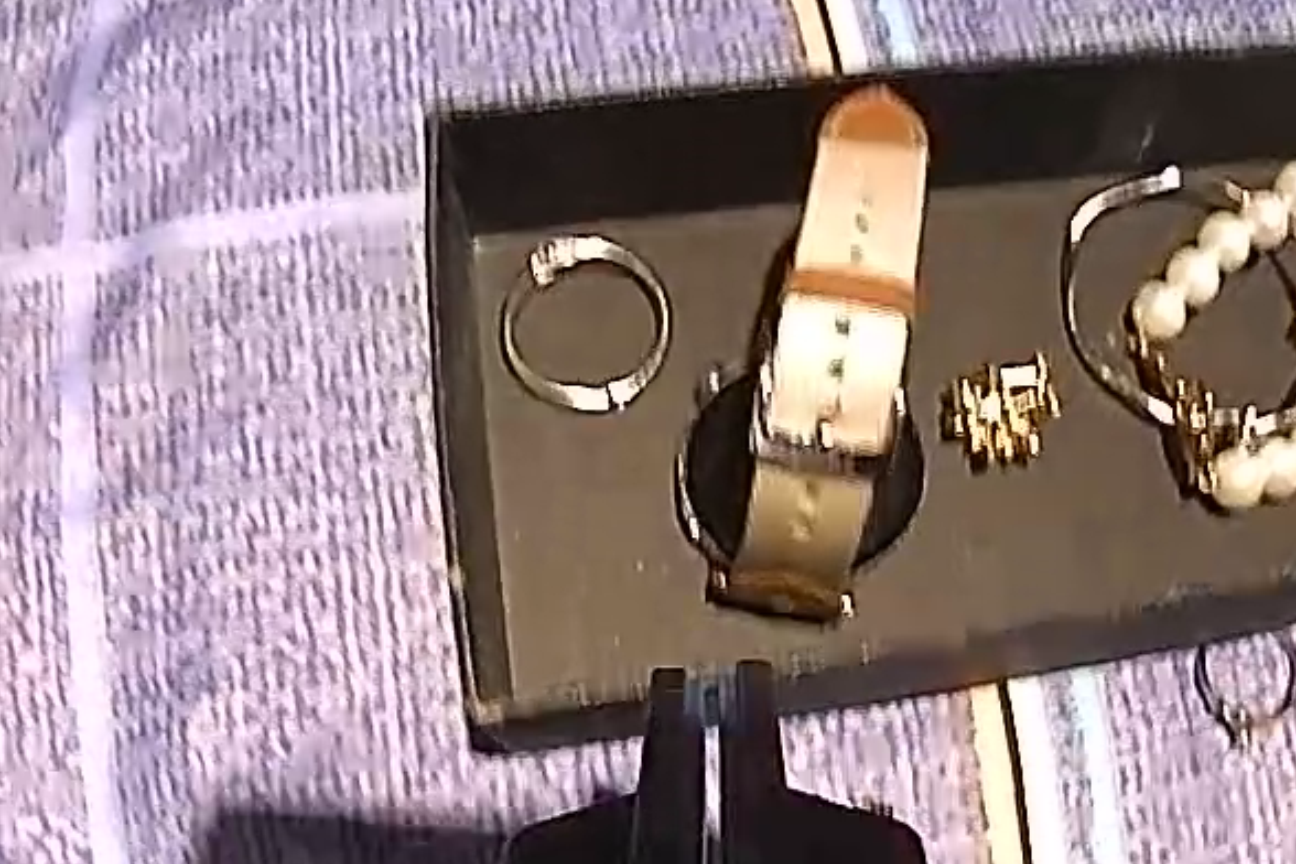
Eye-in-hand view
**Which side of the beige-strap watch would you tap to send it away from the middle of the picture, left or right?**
left

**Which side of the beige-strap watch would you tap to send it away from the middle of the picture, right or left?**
left

